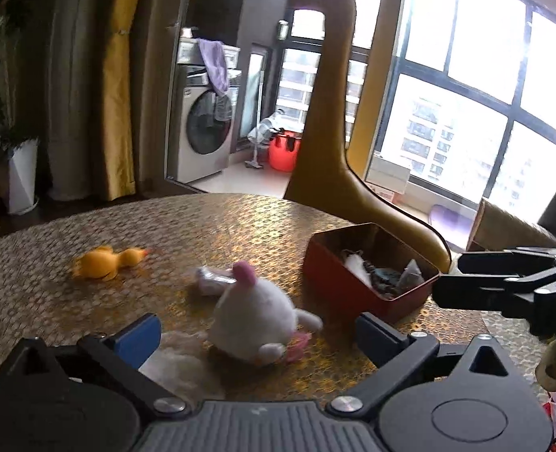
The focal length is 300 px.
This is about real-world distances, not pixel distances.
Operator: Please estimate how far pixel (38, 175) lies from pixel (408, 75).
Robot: about 2.84 m
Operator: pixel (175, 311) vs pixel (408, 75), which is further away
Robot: pixel (408, 75)
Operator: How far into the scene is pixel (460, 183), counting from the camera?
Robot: about 2.30 m
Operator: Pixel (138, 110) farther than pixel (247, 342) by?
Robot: about 1.13 m
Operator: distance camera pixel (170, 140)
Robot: about 1.69 m
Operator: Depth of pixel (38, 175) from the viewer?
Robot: about 1.41 m
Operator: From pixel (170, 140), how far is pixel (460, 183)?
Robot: about 2.34 m
